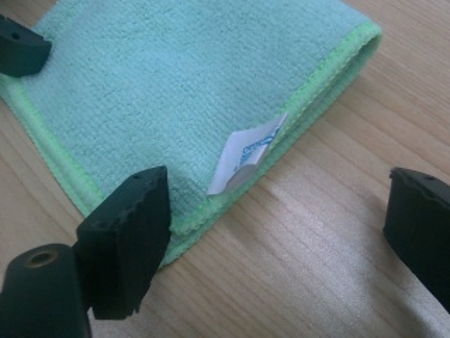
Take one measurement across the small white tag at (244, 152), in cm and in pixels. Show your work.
Physical size ≈ 1.2 cm
Edges: (226, 141), (260, 161)
Apparent size = √((260 − 226)² + (161 − 141)²) = 39 px
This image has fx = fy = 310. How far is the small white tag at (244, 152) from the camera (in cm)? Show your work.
Depth = focal length × physical size ÷ apparent size = 310 × 1.2 ÷ 39 = 9.5 cm
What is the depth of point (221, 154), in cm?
9.4
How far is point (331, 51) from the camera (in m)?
0.106
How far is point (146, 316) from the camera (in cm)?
9.7
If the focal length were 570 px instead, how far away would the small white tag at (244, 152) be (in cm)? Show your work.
Depth = focal length × physical size ÷ apparent size = 570 × 1.2 ÷ 39 = 17.5 cm
